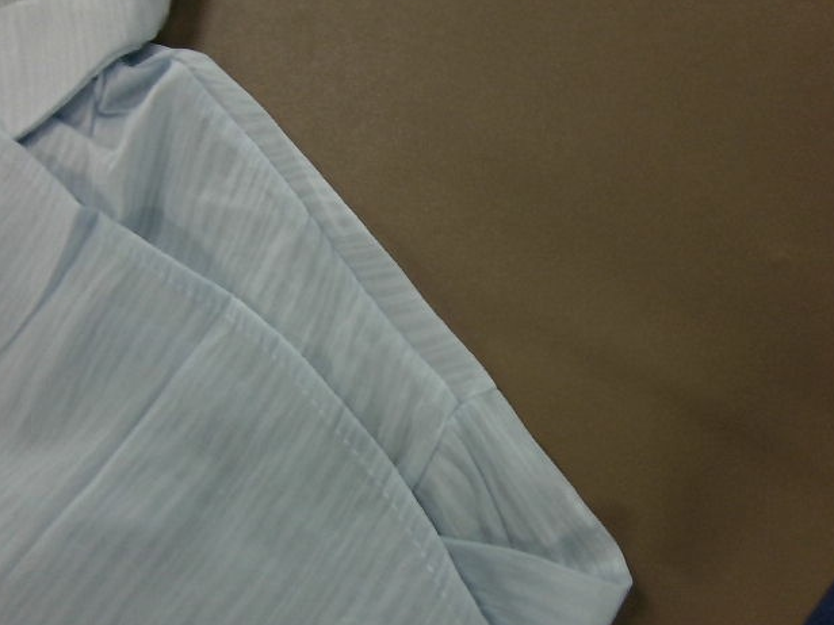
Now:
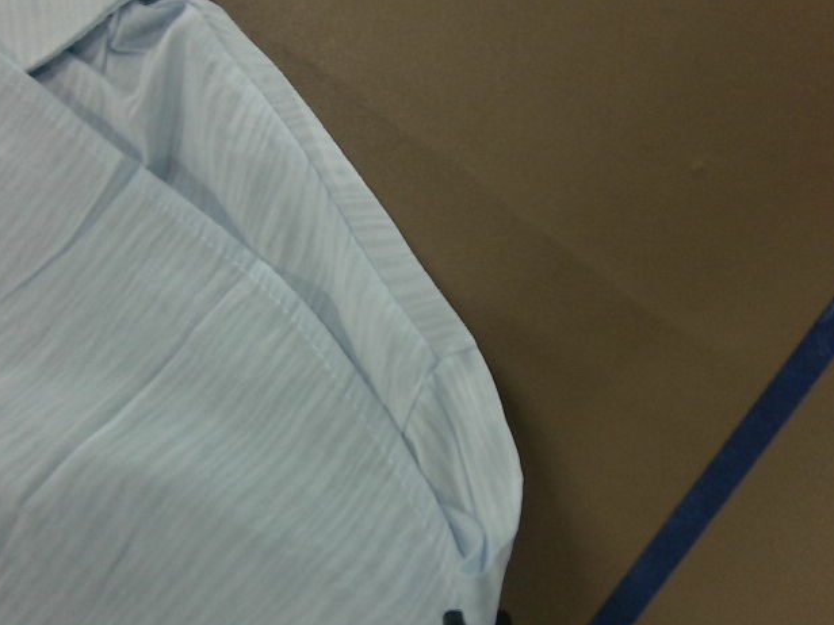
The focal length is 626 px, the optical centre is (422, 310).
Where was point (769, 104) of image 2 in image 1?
out of view
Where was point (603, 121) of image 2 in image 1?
[660, 187]
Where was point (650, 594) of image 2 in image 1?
out of view
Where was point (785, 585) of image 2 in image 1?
out of view
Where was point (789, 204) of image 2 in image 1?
out of view
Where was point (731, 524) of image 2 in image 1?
out of view
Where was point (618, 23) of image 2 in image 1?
[673, 77]
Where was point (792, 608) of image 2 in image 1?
out of view
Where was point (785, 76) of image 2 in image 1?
out of view
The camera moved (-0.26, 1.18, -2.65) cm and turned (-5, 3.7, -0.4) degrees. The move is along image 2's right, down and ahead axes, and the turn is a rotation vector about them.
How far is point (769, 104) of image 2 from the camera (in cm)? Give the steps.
Match in image 1: out of view, so can't triangulate
Depth: about 19.2 cm
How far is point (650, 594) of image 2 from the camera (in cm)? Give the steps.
Match in image 1: out of view, so can't triangulate
Depth: about 18.8 cm
